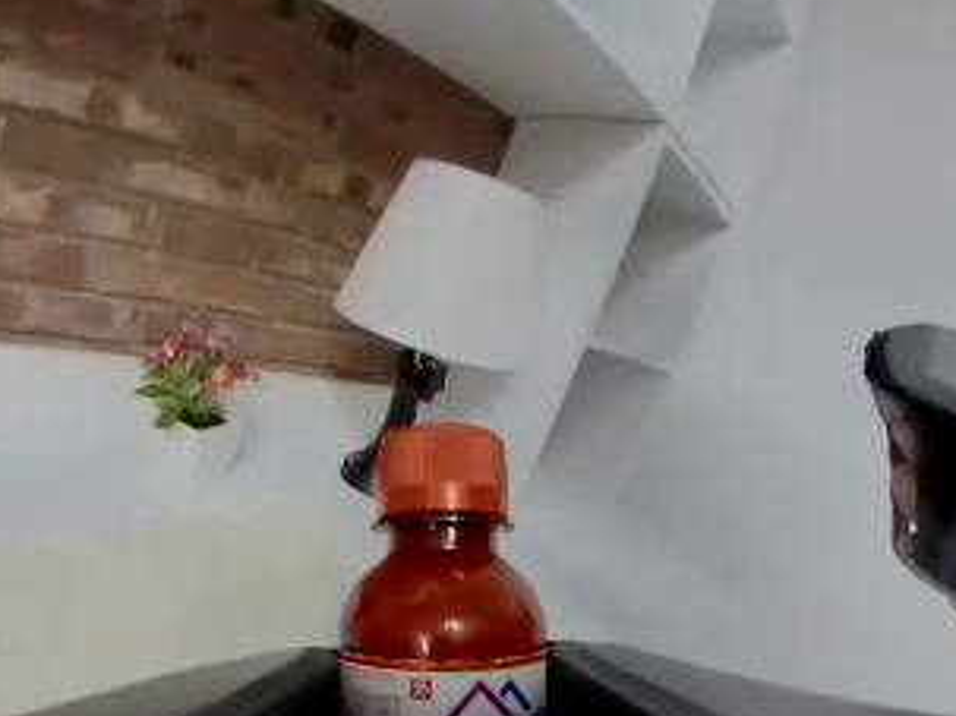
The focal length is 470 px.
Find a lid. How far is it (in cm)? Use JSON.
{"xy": [443, 468], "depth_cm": 10.9}
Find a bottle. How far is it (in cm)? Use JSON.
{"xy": [443, 635], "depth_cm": 9.6}
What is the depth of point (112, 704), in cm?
6.3
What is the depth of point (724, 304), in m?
0.648
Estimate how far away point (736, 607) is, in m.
0.615
